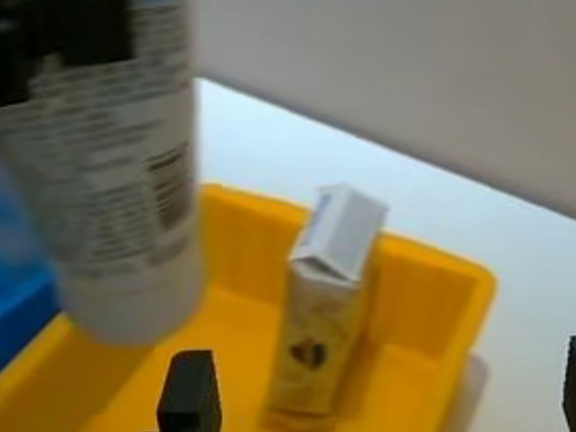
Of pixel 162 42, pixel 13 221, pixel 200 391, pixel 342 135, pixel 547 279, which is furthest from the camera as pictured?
pixel 342 135

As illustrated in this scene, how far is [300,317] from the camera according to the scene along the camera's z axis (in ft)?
1.257

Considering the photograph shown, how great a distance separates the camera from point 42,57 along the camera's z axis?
192 millimetres

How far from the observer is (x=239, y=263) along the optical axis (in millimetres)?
485

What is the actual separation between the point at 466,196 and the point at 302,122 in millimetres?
144

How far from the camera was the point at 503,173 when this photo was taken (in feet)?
1.957

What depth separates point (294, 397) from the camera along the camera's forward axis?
0.419 meters

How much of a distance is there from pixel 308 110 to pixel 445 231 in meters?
0.176

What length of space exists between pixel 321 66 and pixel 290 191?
0.390 ft

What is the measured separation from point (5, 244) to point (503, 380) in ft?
0.926

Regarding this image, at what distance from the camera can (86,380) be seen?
0.411 m

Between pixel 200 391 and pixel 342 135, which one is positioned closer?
pixel 200 391

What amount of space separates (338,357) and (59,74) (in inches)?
9.39

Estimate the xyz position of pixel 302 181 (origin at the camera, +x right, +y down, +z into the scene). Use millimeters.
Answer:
(11, -24, 586)

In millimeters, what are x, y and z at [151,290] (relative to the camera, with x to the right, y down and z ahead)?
(-41, 23, 254)

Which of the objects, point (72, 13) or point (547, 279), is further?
point (547, 279)

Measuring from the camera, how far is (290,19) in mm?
632

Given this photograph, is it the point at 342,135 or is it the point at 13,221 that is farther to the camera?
the point at 342,135

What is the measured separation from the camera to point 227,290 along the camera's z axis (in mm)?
501

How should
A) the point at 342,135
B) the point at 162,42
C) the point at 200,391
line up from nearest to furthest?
1. the point at 200,391
2. the point at 162,42
3. the point at 342,135

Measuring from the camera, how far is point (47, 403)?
386 millimetres

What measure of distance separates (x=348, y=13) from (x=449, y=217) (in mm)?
166

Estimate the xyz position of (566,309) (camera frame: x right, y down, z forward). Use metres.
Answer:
(0.173, 0.058, 0.498)
